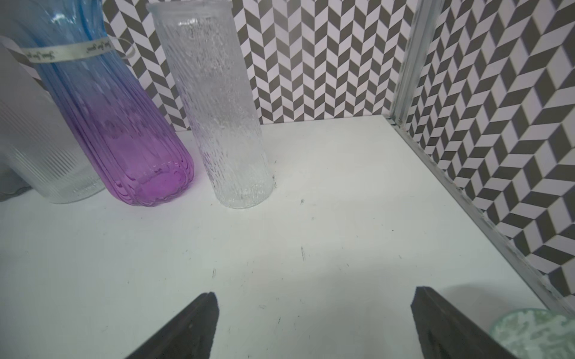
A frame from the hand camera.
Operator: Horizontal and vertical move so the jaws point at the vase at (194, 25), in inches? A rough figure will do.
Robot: left: 3 in / up: 5 in
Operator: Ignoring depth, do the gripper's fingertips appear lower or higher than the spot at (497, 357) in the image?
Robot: higher
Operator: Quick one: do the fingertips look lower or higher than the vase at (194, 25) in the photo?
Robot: lower
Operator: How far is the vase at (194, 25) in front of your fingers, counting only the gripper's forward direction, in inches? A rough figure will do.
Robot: approximately 5 in
